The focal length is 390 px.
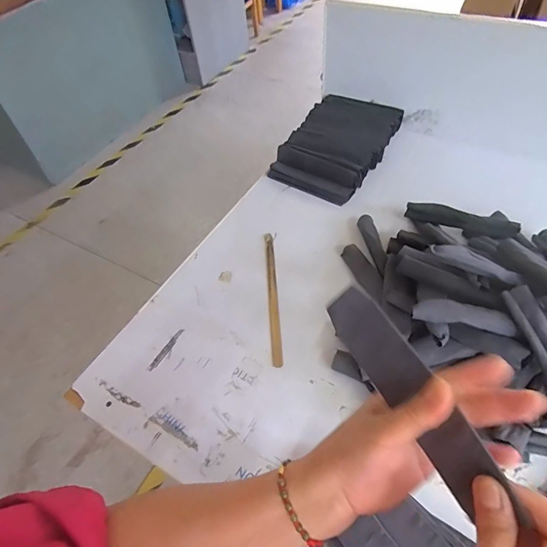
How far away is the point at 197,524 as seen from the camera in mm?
304

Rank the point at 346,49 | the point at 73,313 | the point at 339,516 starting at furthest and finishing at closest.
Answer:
the point at 73,313 > the point at 346,49 > the point at 339,516

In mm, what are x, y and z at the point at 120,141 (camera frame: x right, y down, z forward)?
(-935, -804, 2393)

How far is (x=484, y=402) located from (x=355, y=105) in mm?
827

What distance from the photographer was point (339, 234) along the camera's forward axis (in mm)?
749

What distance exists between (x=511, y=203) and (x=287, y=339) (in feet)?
2.098

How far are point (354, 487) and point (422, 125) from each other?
2.780 ft

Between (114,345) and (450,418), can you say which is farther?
(114,345)

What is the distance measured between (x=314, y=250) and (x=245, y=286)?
0.149 meters

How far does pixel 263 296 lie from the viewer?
67.1 cm

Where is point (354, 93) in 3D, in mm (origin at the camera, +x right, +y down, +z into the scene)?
(194, -431, 942)

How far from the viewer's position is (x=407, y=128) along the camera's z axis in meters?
0.922

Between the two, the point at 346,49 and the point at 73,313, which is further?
the point at 73,313

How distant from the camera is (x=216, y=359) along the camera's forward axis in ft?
1.989

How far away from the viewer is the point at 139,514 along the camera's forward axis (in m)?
0.319

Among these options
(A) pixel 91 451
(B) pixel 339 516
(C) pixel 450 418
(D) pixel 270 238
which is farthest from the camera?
(A) pixel 91 451

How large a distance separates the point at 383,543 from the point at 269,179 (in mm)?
658

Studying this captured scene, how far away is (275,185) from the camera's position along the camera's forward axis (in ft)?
2.722

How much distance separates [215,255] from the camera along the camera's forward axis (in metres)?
0.729

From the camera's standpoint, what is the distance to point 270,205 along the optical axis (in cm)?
80.1

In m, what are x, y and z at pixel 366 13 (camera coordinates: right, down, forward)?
(0.195, -0.542, 0.819)

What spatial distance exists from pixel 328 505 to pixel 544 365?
0.345 meters

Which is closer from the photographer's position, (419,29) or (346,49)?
(419,29)
